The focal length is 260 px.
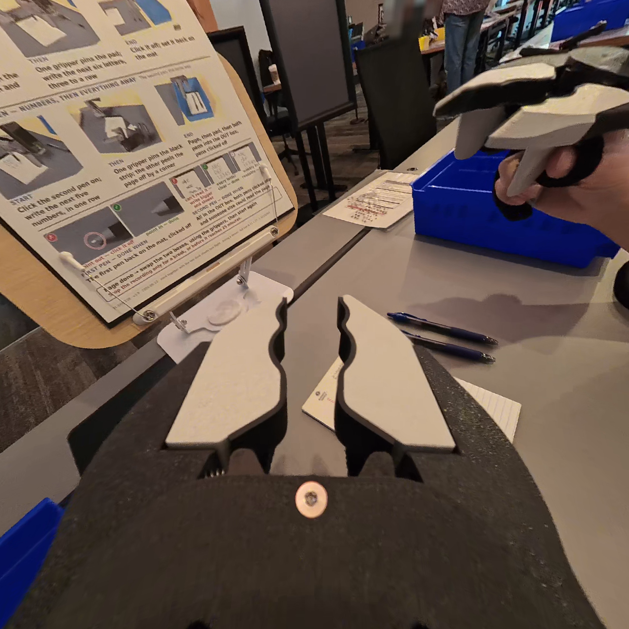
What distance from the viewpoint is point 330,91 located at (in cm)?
80.6

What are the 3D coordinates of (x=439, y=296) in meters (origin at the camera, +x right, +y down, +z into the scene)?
(0.193, -0.027, 0.406)

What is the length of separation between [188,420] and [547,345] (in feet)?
1.305

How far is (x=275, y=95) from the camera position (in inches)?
103.54

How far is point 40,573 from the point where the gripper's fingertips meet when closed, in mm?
121

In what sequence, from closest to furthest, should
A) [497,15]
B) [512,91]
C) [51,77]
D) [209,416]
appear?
[209,416]
[512,91]
[51,77]
[497,15]

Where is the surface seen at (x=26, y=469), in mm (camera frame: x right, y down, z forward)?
(-382, 206, 350)

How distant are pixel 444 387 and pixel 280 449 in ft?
0.874

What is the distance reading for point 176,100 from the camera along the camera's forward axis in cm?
30.1

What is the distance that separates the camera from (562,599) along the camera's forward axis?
0.137ft

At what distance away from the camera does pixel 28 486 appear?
0.333 meters

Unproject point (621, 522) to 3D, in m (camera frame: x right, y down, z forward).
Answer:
(0.237, 0.161, 0.204)

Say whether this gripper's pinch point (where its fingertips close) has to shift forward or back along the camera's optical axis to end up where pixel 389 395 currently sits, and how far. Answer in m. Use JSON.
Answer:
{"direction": "back", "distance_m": 0.069}

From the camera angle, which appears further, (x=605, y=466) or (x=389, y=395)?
(x=605, y=466)

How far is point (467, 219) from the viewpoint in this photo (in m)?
0.445

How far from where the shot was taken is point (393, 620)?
3.7 centimetres

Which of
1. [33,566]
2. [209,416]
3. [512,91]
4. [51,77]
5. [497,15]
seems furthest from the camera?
[497,15]

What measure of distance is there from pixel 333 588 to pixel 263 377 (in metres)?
0.050

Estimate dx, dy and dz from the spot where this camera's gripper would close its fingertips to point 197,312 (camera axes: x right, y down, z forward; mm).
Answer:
(-222, 4, 357)

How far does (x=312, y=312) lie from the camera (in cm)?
44.2

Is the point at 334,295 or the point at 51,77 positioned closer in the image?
the point at 51,77

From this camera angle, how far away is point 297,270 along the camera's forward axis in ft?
1.773

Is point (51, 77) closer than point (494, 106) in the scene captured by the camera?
No

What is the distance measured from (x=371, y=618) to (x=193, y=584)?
1.03 inches

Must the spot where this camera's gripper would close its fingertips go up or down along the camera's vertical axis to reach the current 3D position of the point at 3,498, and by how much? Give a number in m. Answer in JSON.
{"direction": "down", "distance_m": 0.237}

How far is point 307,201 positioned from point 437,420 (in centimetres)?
277.0

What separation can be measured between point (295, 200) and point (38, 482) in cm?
50.7
